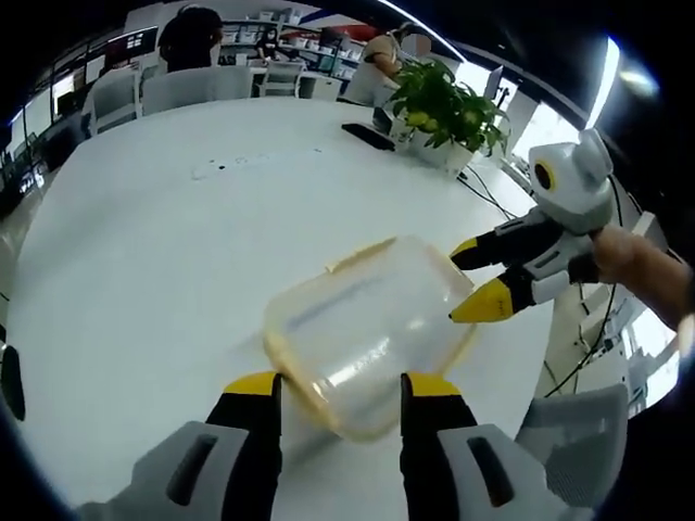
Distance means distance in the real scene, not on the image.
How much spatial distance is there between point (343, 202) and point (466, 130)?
18.44 inches

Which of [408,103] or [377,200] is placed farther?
[408,103]

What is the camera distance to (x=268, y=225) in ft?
0.87

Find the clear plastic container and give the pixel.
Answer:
(369, 326)

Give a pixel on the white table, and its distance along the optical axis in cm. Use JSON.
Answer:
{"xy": [164, 251], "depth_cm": 19.7}

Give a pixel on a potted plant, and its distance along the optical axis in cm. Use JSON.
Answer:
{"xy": [439, 109], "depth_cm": 47.3}

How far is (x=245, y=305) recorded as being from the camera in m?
0.20

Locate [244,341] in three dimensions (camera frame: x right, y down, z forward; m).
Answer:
(-0.085, 0.062, 0.175)

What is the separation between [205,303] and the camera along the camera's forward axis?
0.18 m

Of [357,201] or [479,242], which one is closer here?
[479,242]

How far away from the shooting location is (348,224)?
0.31 metres

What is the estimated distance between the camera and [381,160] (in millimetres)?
509

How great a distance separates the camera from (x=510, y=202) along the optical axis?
759 millimetres

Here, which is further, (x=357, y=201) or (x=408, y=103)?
(x=408, y=103)

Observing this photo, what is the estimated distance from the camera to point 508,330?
11.03 inches

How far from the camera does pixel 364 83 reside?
117.7cm

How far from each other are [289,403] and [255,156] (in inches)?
15.42

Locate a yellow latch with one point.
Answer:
(357, 258)

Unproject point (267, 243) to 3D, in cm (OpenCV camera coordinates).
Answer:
(-8.7, -2.8, 24.8)

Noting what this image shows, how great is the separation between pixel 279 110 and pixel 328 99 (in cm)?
281.5

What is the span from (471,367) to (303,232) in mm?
261
